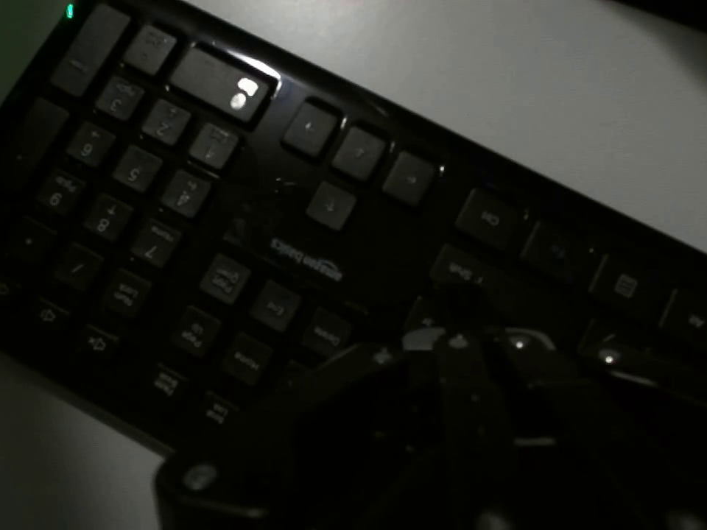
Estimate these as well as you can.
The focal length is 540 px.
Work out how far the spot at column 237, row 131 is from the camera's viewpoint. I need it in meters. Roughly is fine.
In camera coordinates, the spot at column 237, row 131 has a depth of 0.19 meters.

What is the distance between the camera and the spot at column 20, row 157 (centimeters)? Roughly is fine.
The camera is separated from the spot at column 20, row 157 by 19 centimeters.

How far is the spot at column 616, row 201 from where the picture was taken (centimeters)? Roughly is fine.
The spot at column 616, row 201 is at a depth of 19 centimeters.

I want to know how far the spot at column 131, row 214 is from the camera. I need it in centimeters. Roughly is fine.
In camera coordinates, the spot at column 131, row 214 has a depth of 18 centimeters.

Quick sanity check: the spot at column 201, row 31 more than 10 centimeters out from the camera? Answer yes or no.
yes

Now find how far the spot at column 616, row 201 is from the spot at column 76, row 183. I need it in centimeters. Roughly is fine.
The distance separating the spot at column 76, row 183 and the spot at column 616, row 201 is roughly 19 centimeters.

